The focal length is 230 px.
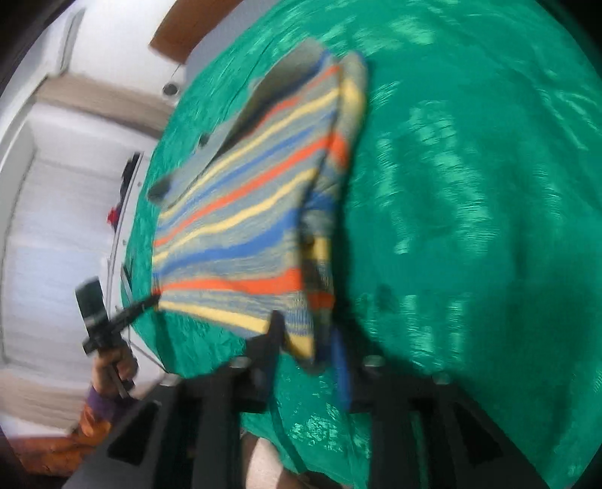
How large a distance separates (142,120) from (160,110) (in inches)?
8.97

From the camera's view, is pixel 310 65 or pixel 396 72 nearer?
pixel 396 72

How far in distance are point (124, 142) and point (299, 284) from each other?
2.653 metres

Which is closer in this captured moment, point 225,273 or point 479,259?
point 479,259

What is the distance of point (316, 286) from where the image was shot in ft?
0.385

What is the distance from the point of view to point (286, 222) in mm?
129

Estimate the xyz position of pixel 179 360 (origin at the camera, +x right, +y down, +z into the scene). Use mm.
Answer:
(-185, 154, 289)

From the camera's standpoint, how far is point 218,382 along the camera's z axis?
0.065m

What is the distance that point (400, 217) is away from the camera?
115 mm

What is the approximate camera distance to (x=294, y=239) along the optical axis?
0.122 metres

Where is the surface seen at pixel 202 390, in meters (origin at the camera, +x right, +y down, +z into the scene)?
(-0.033, 0.044, 0.063)

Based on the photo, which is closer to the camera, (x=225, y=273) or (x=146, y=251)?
(x=225, y=273)

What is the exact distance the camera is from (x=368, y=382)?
0.069 metres

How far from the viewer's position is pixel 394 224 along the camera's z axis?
0.116 meters

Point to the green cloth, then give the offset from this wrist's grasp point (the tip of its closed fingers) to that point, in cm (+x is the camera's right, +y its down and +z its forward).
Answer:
(470, 226), offset (7.8, -5.2, -4.0)

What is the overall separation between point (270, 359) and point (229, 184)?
0.176m

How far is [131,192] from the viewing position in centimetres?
174.4
